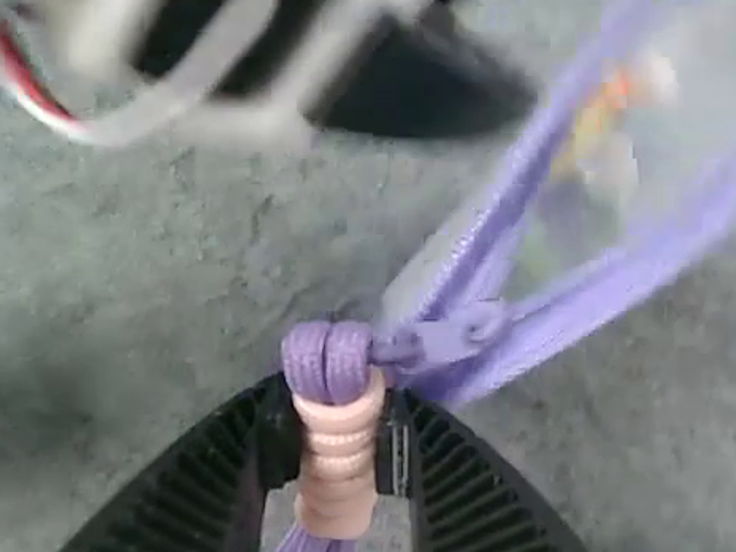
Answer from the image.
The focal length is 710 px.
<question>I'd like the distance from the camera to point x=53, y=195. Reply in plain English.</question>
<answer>The depth of point x=53, y=195 is 34.6 cm.</answer>
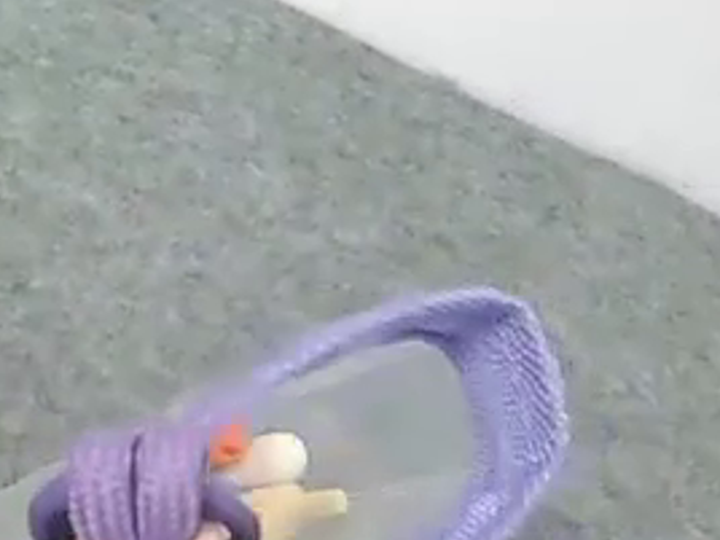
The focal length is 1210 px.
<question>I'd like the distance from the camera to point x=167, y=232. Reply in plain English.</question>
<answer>The depth of point x=167, y=232 is 44.0 cm.</answer>
